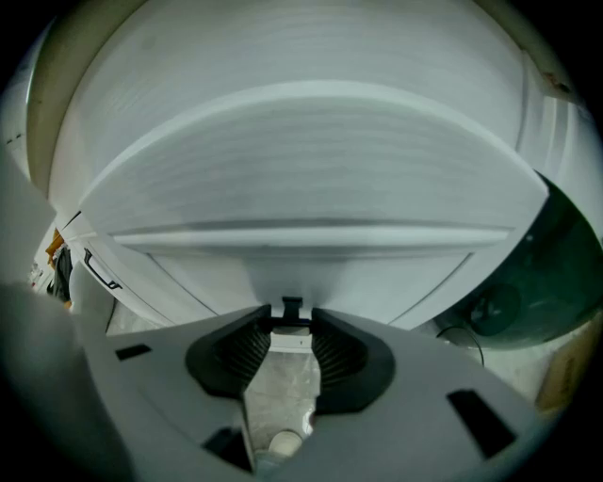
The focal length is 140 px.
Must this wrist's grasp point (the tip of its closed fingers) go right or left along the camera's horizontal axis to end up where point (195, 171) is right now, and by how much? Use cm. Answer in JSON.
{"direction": "left", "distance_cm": 4.2}

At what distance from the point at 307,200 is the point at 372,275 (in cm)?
7.3

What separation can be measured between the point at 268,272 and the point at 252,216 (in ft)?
0.15

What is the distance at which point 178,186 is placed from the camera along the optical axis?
61 millimetres

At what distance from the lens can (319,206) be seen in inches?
2.56

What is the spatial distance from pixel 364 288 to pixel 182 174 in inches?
5.51

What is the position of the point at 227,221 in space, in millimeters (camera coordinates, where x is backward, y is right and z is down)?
(-74, -38, -11)

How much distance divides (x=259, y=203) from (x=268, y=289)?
0.07m

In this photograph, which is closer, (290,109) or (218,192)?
(290,109)

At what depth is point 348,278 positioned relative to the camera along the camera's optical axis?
97mm

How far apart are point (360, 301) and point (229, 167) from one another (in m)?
0.13

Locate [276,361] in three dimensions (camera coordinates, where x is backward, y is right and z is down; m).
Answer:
(-0.476, -0.084, 0.496)

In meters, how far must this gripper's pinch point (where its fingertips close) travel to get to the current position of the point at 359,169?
0.10

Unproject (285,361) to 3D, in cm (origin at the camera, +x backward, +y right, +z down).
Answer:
(-47.3, -4.9, 49.1)

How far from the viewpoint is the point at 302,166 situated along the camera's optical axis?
0.177 feet

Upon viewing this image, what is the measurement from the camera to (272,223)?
0.07 m

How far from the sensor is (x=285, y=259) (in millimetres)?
89

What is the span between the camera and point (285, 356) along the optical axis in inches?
19.17

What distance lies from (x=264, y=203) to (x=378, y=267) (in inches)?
3.31

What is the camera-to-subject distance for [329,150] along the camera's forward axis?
49 mm

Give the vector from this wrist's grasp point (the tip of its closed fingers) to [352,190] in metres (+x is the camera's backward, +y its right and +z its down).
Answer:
(0.048, 0.032, -0.075)

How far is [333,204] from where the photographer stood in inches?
2.51
